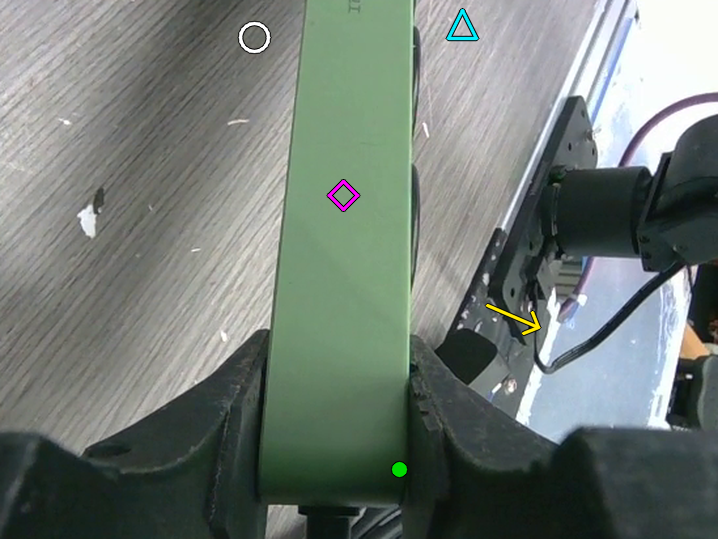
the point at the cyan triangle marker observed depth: 319 mm
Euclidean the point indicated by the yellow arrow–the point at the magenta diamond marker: 316 mm
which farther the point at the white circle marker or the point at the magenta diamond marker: the point at the white circle marker
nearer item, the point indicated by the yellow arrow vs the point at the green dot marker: the point at the green dot marker
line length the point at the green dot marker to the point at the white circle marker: 164 mm
